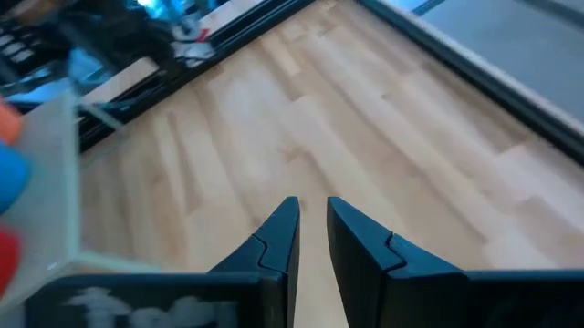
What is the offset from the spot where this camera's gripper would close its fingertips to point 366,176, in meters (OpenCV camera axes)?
(0.088, -0.001, 0.278)

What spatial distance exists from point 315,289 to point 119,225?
1.135 ft

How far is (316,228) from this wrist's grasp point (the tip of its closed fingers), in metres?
0.275

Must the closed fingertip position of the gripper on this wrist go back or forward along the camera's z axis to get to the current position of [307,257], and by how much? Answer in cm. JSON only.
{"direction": "forward", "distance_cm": 25.3}

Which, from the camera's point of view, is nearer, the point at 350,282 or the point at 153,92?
the point at 350,282

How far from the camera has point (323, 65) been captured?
50.6cm

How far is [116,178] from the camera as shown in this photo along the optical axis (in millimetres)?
545

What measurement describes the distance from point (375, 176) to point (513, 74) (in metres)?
1.292

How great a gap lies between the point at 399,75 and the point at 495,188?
20.8 centimetres

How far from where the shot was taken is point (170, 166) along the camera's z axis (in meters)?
0.513

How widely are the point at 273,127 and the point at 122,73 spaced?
46.6 centimetres

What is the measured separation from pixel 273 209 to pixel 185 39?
415 mm

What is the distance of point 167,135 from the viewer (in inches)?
21.84

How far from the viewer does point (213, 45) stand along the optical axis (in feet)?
2.009

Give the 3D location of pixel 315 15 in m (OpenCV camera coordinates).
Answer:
(0.049, -0.287, 0.577)

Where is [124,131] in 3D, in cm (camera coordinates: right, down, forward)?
(-32.6, -6.2, 58.3)

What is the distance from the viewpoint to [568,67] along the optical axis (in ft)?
3.964

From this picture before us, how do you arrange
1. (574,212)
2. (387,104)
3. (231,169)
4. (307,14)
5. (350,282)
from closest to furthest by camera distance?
1. (350,282)
2. (574,212)
3. (387,104)
4. (231,169)
5. (307,14)

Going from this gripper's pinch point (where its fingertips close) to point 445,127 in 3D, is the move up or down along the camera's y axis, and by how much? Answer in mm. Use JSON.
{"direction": "up", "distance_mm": 65}

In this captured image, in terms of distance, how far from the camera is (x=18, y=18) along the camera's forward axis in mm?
1234

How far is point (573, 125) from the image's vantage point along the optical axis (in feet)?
1.042

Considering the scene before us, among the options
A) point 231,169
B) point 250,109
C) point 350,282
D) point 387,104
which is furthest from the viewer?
point 250,109

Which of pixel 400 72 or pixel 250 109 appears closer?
pixel 400 72

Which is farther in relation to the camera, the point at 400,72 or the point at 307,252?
the point at 400,72

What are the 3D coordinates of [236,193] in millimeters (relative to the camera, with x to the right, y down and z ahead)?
(-79, 45, 441)

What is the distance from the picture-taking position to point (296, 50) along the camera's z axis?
0.548 metres

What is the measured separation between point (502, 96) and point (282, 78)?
32.5 cm
